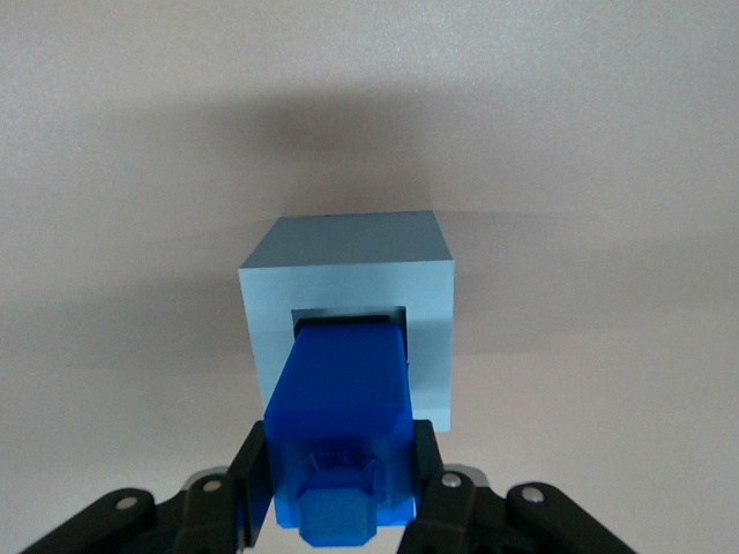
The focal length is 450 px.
The nearer to the camera, of pixel (470, 344) and pixel (460, 174), is pixel (460, 174).
Out of pixel (635, 304) and pixel (161, 45), the one further from the camera is pixel (635, 304).
Pixel (50, 373) sits 30.5cm from the camera.
The depth of pixel (7, 332) is 29.3cm.
The real-world distance between pixel (50, 373) and pixel (635, 304) is approximately 39.3cm.
The camera sees pixel (625, 394) at a depth of 30.6cm.
Taking depth into account, pixel (470, 344) and pixel (7, 332) are 30.7cm apart.
